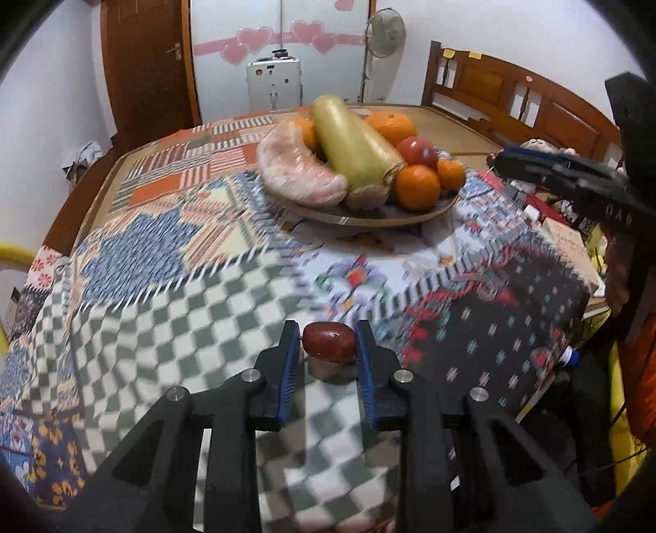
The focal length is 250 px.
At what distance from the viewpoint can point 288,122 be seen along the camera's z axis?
0.203 m

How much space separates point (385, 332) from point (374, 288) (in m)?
0.033

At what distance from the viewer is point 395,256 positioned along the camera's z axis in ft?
0.598

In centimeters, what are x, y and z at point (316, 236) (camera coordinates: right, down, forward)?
(-1.0, -2.1, 19.6)

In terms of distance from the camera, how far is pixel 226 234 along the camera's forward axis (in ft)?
0.656

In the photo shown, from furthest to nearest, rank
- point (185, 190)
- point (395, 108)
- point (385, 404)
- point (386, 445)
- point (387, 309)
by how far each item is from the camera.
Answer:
1. point (395, 108)
2. point (185, 190)
3. point (387, 309)
4. point (386, 445)
5. point (385, 404)

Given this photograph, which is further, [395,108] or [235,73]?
[235,73]

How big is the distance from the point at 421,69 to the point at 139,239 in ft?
6.376

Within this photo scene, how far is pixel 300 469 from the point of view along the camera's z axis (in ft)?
0.287

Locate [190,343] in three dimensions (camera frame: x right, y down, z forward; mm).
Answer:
(-84, 49, 132)

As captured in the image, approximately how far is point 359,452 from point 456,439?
52 mm

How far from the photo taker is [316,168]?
0.187m

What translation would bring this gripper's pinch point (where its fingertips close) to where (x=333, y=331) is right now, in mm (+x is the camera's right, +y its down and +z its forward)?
(3, -4, -17)

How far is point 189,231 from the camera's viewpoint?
0.669 feet

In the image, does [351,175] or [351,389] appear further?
[351,175]

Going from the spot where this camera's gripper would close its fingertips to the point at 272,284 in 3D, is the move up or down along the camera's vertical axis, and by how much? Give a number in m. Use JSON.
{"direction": "up", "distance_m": 0.021}

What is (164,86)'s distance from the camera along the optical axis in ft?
5.091

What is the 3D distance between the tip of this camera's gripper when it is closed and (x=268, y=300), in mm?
47

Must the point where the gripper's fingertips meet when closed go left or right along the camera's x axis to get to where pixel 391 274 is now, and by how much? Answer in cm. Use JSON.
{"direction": "right", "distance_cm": 4.3}

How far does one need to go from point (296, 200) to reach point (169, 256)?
0.117 meters

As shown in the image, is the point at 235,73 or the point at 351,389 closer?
the point at 351,389

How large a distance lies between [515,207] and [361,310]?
0.838 feet

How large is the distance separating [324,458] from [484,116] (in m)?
1.603

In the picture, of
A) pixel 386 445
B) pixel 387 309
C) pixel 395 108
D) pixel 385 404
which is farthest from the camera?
pixel 395 108

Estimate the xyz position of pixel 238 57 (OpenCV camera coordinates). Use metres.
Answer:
(-0.687, -1.566, 1.335)

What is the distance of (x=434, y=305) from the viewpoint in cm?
15.2

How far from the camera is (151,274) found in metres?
0.169
